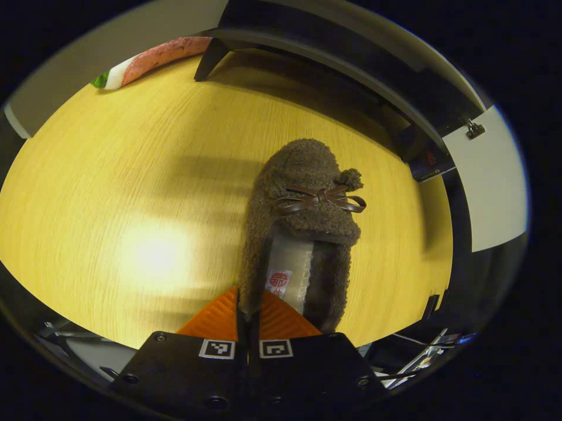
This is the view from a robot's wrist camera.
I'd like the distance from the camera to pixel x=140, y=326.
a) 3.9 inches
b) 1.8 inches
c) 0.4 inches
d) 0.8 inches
a

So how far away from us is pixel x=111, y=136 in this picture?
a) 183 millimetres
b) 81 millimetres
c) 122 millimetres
c

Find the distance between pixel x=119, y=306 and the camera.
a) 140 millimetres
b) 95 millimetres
b

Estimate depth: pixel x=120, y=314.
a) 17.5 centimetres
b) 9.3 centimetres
b

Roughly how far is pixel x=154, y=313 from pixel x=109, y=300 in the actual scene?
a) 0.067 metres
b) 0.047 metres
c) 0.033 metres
b

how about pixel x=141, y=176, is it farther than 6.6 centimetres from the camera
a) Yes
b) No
a

